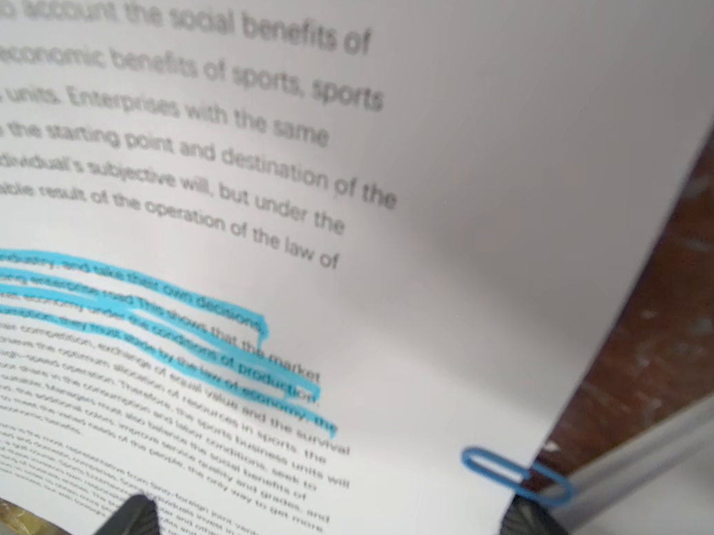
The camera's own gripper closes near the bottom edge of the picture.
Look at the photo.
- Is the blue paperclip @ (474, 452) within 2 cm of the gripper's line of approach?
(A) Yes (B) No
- (B)
